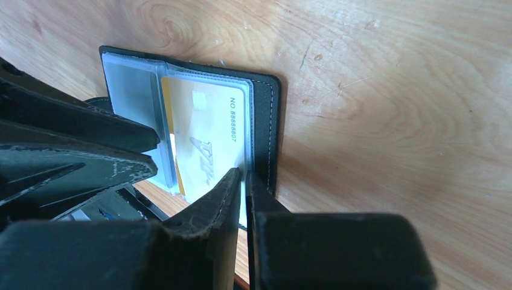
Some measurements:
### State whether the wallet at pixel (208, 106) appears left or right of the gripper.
left

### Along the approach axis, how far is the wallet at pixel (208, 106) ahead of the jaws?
around 23 millimetres

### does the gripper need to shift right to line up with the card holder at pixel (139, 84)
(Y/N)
N

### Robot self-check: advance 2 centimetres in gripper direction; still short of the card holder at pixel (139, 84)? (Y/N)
Y

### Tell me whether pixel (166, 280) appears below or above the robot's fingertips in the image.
below

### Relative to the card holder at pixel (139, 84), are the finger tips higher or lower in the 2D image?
lower

